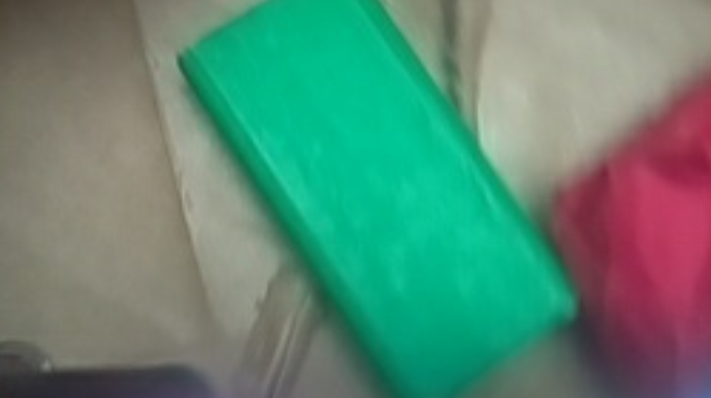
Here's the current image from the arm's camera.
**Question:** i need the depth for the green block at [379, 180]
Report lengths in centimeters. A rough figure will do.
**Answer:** 14cm

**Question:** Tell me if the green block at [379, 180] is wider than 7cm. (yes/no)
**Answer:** no

